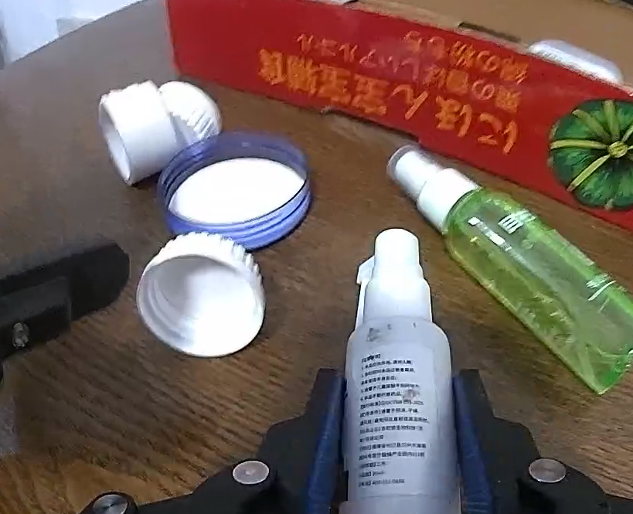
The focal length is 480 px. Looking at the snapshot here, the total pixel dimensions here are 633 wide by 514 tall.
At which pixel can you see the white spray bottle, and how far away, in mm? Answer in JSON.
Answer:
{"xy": [402, 392], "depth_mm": 105}

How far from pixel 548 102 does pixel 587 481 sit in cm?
16.7

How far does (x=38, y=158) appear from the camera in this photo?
251mm

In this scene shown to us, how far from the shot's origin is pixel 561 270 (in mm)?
141

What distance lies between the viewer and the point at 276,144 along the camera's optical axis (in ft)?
0.728

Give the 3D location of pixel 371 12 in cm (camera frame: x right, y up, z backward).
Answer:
(2.2, 11.5, -20.1)

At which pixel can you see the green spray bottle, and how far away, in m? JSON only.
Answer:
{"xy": [529, 268], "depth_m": 0.147}

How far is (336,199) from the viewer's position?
21.2 centimetres

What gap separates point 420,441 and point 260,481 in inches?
1.58

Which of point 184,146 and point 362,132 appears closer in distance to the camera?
point 184,146

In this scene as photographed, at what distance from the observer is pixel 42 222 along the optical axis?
210mm

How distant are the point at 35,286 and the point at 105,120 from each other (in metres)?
0.154

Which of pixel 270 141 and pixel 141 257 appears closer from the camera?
pixel 141 257

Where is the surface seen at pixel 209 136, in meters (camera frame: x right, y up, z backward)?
(-0.053, 0.058, -0.222)

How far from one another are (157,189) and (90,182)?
0.143 feet

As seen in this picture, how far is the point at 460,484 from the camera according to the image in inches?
3.87

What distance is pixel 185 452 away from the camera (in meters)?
0.133

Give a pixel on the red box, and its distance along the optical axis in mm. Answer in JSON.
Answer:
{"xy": [437, 98], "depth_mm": 213}

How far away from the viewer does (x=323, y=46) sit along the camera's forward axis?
0.230 meters

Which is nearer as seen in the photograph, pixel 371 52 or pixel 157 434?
pixel 157 434
